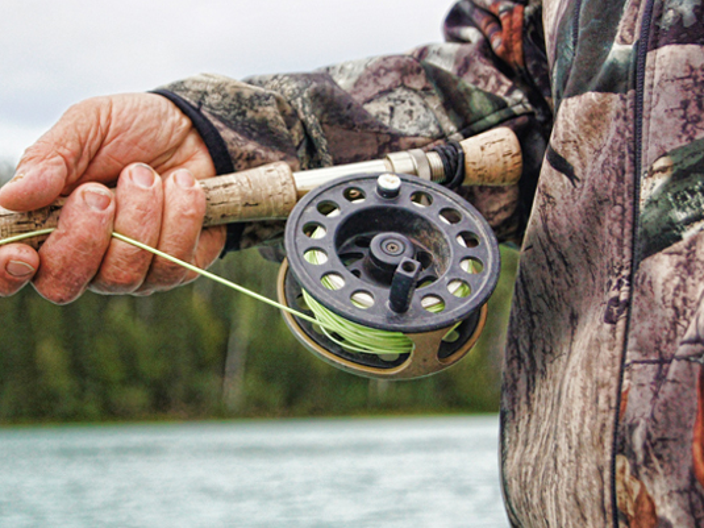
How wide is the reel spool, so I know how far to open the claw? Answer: 92 mm
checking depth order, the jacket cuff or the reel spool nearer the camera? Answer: The reel spool
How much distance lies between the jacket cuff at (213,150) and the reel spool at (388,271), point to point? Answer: 134 mm
